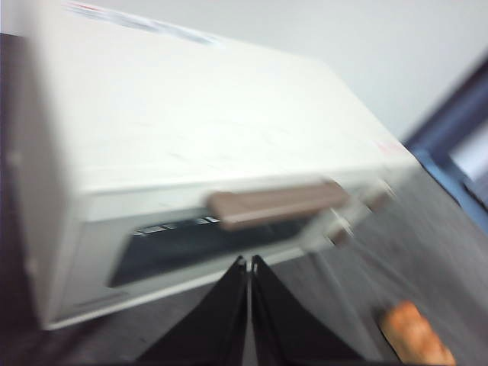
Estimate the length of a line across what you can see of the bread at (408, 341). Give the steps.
Real size ≈ 6.1 cm
Endpoints: (394, 352), (431, 325)
Size in pixels = √((431 - 394)² + (352 - 325)²) = 46 px
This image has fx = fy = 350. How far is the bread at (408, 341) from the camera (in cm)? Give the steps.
Distance from the camera = focal length · real size / size in pixels = 350 · 6.1 / 46 = 46.4 cm
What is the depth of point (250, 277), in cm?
10.5
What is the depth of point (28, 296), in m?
0.31
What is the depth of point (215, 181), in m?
0.22
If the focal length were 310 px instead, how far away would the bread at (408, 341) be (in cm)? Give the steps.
Distance from the camera = focal length · real size / size in pixels = 310 · 6.1 / 46 = 41.1 cm
